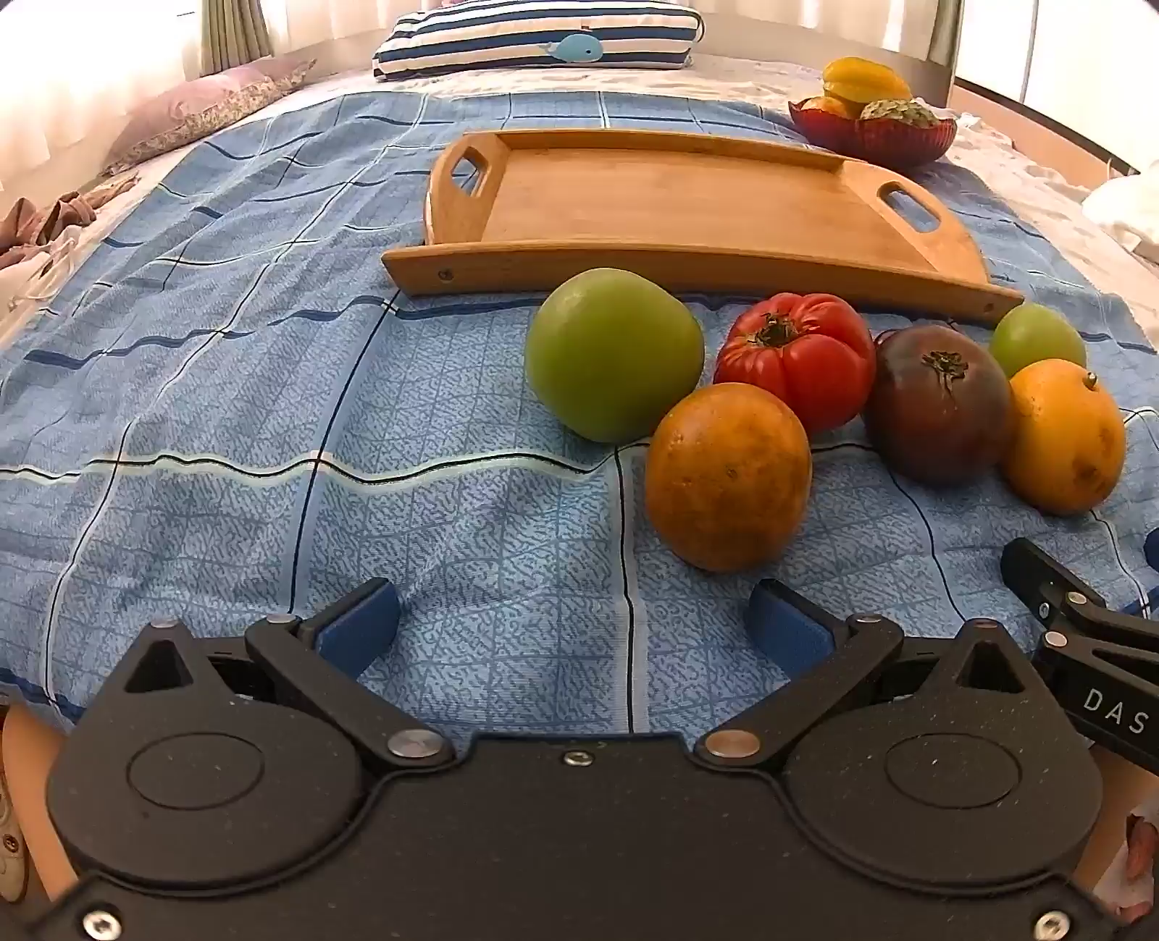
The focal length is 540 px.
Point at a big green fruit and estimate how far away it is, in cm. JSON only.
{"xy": [613, 355], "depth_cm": 16.2}
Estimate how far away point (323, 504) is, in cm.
16.0
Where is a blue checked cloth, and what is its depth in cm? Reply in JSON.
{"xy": [254, 435], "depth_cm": 18.0}
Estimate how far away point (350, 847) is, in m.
0.041
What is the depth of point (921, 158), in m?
0.453
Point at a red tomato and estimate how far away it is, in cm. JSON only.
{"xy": [801, 355], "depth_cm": 16.2}
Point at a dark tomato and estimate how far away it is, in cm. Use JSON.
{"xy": [939, 402], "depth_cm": 15.6}
